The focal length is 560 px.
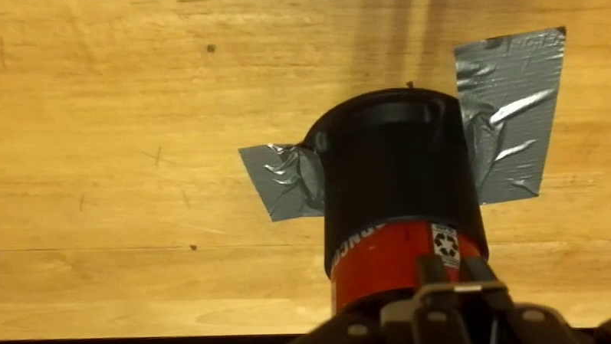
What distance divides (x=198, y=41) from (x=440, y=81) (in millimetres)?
114

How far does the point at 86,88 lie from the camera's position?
28.3cm

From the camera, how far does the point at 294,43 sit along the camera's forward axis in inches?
10.14

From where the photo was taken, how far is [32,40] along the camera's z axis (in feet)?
0.861

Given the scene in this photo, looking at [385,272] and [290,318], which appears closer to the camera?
[385,272]

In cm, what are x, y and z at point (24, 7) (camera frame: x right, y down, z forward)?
(-11.6, -6.8, 24.9)

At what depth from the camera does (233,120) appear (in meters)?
0.297

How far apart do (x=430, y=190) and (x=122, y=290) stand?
28.9 cm

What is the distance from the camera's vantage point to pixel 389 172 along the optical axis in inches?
10.34

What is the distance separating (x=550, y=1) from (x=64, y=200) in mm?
290

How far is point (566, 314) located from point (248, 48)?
37.8 cm

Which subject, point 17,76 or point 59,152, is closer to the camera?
point 17,76

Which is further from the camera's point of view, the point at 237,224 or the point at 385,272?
the point at 237,224

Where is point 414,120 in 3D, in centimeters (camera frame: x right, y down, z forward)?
(5.4, -2.5, 27.6)

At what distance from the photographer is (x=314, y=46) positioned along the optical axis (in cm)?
25.9

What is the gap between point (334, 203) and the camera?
27.7 cm

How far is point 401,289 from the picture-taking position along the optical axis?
22.6 centimetres

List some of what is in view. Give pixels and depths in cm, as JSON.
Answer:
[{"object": "jar", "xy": [395, 181], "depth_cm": 26.0}]
